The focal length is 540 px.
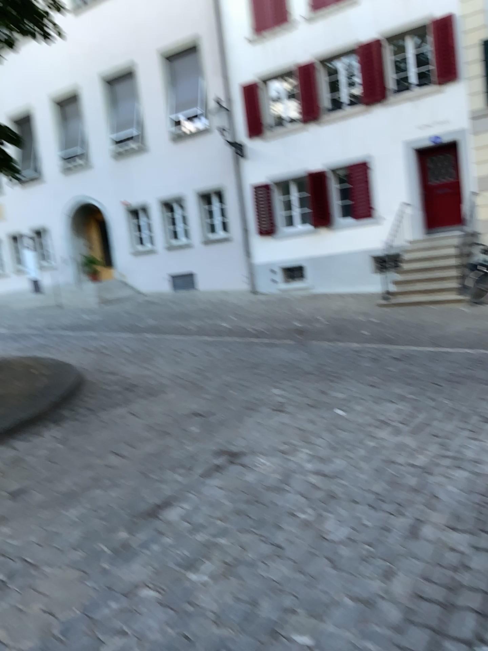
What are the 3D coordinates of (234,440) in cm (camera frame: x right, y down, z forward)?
(-7, 89, 397)

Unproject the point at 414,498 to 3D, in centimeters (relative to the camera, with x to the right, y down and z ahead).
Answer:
(90, 95, 287)

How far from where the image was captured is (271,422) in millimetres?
4355

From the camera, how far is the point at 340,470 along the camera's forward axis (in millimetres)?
3299

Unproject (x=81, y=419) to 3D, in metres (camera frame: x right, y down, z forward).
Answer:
(-1.39, 0.87, 4.69)

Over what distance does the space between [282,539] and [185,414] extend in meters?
2.28

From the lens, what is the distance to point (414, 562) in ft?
7.45

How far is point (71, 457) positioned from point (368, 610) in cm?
243

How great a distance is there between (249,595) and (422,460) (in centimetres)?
169

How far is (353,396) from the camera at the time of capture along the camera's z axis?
495cm

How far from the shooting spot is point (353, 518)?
268 cm

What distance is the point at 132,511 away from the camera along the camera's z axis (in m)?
2.89

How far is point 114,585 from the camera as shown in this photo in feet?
7.32

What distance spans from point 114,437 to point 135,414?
1.97 ft

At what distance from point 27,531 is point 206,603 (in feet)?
3.82

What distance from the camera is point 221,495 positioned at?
303 cm

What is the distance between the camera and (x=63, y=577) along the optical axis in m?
2.32
